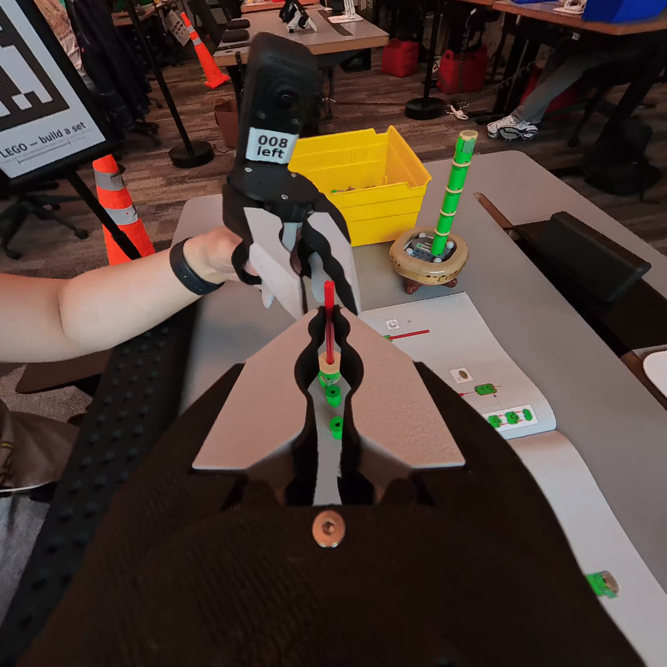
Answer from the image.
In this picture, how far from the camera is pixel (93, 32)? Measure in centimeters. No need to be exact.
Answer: Pixel (93, 32) sits 212 cm from the camera.
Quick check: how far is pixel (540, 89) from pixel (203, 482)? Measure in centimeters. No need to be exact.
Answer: A straight line from pixel (540, 89) to pixel (203, 482) would be 305 cm long.
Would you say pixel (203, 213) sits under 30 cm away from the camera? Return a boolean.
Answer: false
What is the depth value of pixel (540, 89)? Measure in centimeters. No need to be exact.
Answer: Pixel (540, 89) appears at a camera distance of 201 cm.
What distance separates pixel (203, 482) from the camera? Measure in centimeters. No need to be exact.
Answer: The z-distance from the camera to pixel (203, 482) is 6 cm.
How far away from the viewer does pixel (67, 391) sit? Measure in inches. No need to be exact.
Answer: Pixel (67, 391) lies at roughly 47 in from the camera.
